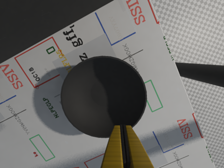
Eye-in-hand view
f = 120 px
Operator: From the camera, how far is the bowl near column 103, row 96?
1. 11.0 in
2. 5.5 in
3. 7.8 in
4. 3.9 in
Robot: 1.
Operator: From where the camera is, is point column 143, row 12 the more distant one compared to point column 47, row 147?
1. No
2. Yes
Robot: 1.
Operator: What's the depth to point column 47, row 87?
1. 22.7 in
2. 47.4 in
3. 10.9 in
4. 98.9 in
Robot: 3.
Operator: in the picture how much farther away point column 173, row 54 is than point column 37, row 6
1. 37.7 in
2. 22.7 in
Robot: 1.
